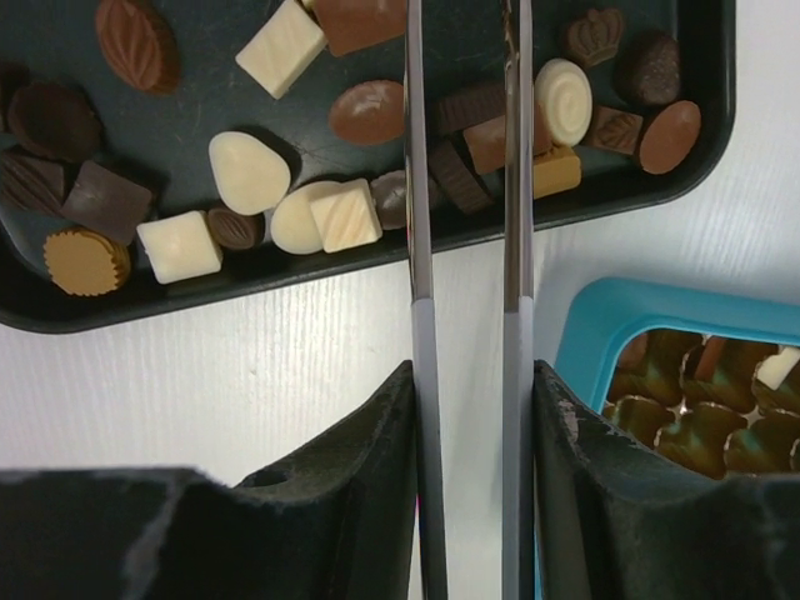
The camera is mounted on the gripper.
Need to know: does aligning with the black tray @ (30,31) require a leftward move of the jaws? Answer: Yep
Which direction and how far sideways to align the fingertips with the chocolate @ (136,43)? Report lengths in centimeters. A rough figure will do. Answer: 13 centimeters to the left
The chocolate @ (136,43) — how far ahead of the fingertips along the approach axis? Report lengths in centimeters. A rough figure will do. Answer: 13 centimeters
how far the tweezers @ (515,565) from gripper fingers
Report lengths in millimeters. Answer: 52 millimeters
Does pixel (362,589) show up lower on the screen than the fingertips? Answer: Yep
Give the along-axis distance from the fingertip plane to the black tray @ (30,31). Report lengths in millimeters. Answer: 136 millimeters
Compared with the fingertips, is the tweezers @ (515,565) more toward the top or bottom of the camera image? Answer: Bottom
